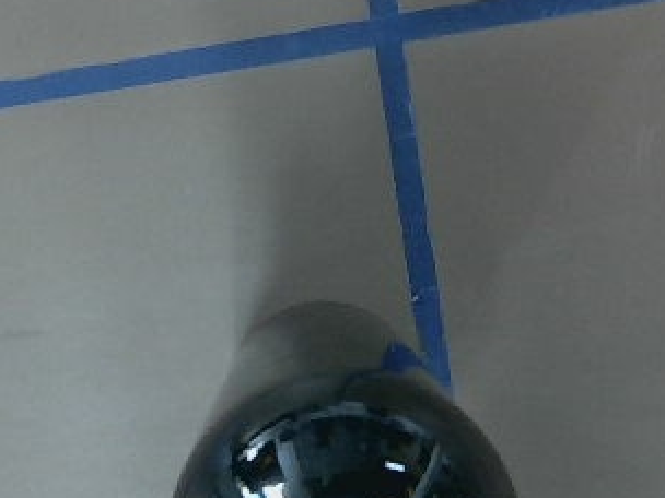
Q: how far away is pixel 200,359 from the camera in this shot
I need it in centimeters. Leave out the unit.
A: 36.2
Q: Give the depth of pixel 355,455 relative to the camera. I need it in centimeters. Leave out the unit.
A: 19.0
Q: Could you estimate how far pixel 171,319 is from the camera (centimeters)? Leave out the unit.
A: 36.1
Q: Pixel 152,252 is how far from the camera (centimeters)? Leave out the unit.
A: 35.9
Q: Estimate the distance between the camera and pixel 624,79. I need it in centimeters. Leave out the unit.
A: 35.7
